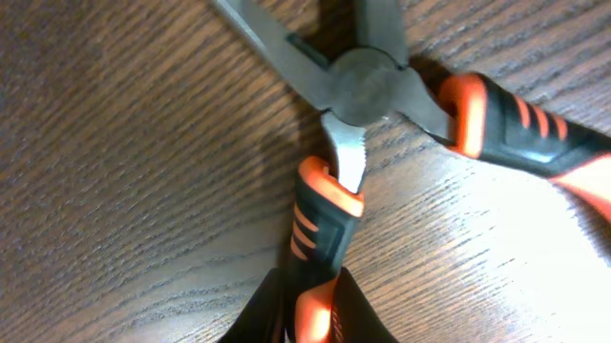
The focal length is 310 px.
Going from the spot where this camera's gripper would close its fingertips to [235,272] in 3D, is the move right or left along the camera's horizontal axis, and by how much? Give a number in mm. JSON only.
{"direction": "left", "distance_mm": 21}

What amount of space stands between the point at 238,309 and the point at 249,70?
0.249 ft

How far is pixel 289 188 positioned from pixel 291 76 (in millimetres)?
30

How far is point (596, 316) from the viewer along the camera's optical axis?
0.323 feet

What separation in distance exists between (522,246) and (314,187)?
67mm

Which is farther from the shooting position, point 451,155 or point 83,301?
point 83,301

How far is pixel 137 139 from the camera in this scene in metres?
0.084

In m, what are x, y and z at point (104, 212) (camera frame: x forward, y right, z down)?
(0.092, -0.059, 0.013)

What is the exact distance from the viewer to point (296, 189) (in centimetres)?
8.0

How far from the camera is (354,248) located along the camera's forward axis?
3.68 inches

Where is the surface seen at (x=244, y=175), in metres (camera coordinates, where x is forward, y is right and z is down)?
(0.087, -0.016, 0.001)

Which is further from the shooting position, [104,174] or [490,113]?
[104,174]

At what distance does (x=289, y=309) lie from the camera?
8.1cm

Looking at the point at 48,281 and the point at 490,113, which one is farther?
the point at 48,281

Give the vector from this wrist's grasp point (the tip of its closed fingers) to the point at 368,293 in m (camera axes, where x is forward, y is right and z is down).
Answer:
(0.004, 0.021, 0.005)

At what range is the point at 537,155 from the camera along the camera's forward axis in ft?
0.228

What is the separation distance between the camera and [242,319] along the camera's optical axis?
6.3 centimetres

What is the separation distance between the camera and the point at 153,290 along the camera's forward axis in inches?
3.98

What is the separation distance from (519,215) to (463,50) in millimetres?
50

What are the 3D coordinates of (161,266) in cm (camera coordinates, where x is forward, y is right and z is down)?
(9.8, -4.5, 3.1)

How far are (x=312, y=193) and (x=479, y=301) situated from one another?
69mm

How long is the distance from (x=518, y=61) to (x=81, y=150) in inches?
4.61

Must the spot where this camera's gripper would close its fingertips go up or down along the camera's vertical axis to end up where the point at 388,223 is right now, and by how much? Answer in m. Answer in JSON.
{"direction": "up", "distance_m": 0.019}

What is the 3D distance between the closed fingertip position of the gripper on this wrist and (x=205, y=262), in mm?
31

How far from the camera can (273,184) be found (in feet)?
0.286
